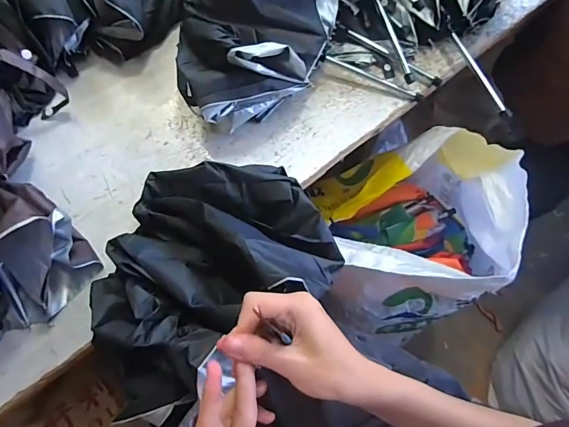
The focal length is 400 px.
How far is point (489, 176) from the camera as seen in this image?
630mm

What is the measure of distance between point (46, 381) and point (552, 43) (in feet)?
3.297

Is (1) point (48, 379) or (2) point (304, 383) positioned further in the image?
(1) point (48, 379)

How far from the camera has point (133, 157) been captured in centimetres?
56.6

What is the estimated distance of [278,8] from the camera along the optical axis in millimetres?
549

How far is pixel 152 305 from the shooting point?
15.64 inches

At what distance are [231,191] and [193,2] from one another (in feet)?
0.964

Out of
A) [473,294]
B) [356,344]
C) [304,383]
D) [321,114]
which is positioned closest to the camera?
[304,383]

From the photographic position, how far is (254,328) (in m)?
0.298

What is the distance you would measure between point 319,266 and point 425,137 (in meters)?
0.364

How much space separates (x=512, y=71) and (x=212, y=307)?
2.797 ft

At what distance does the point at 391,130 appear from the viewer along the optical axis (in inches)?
37.21

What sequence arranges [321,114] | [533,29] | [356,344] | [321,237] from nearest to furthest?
[321,237], [356,344], [321,114], [533,29]

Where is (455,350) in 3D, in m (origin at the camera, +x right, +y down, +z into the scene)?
(0.509, 0.407, 1.193)

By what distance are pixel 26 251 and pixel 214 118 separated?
26.3 centimetres

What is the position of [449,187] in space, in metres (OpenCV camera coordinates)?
(0.332, -0.053, 0.806)

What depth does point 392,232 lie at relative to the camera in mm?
804

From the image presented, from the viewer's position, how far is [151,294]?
0.403 meters

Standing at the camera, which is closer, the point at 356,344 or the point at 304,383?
the point at 304,383

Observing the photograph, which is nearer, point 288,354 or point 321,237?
point 288,354

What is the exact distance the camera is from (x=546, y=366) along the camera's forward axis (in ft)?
3.250

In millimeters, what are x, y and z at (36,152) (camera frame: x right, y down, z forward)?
(-351, -86, 567)

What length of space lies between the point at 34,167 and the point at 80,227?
0.404 feet
